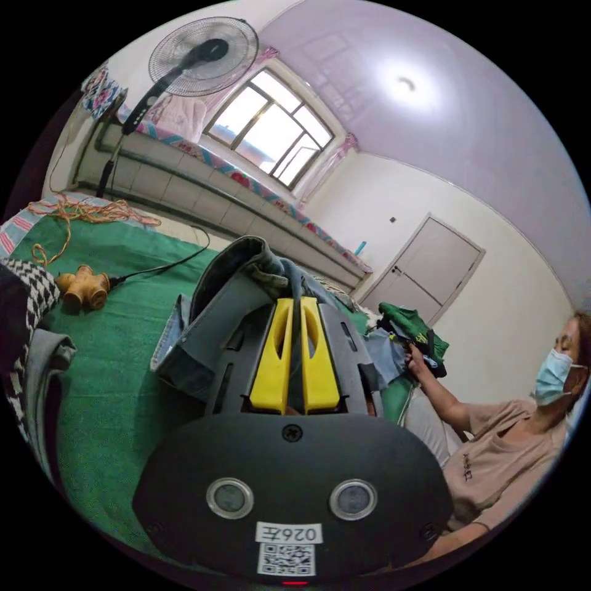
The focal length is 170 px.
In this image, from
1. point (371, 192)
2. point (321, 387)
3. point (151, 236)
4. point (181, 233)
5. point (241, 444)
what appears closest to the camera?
point (241, 444)

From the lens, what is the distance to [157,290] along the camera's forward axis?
339 mm

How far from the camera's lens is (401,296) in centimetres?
281.6

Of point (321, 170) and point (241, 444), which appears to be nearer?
point (241, 444)

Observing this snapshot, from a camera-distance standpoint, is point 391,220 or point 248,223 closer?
point 248,223

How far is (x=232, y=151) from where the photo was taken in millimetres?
2385

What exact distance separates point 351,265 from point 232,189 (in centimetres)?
220.2

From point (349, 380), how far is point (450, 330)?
3330 millimetres

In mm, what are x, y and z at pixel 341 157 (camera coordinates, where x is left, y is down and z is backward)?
(-1082, -3576, -3364)

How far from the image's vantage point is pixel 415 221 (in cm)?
264.1

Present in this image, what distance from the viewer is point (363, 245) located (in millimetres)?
3156

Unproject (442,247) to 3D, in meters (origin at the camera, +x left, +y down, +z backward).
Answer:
(-2.543, -0.954, -2.314)

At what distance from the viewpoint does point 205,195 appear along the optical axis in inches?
41.28

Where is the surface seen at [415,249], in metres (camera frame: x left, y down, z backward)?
(-2.151, -0.949, -2.651)

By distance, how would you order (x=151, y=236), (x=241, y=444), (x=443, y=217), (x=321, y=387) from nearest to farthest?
(x=241, y=444)
(x=321, y=387)
(x=151, y=236)
(x=443, y=217)

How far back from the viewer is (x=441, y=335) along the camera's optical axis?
227.5 centimetres

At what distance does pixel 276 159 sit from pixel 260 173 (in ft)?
1.783

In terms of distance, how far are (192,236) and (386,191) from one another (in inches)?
156.15

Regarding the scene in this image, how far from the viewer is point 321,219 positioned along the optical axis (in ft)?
13.074

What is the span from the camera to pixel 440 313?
234.5cm

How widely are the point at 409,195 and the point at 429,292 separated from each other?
2019 mm

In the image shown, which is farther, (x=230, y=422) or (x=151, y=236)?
(x=151, y=236)

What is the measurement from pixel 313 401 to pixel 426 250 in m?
3.496
